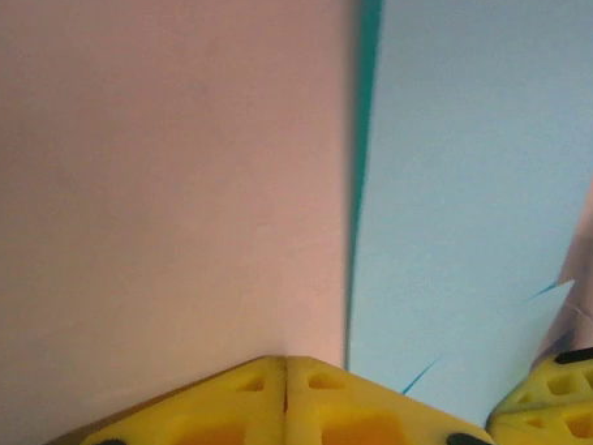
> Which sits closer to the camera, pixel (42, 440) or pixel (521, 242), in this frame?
pixel (42, 440)
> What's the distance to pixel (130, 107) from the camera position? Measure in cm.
5.9
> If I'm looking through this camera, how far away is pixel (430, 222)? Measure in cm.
11.4
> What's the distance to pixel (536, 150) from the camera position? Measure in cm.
13.8
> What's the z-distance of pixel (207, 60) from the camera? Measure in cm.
6.3
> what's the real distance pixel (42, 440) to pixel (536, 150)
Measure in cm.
13.0
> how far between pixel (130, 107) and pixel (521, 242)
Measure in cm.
12.9
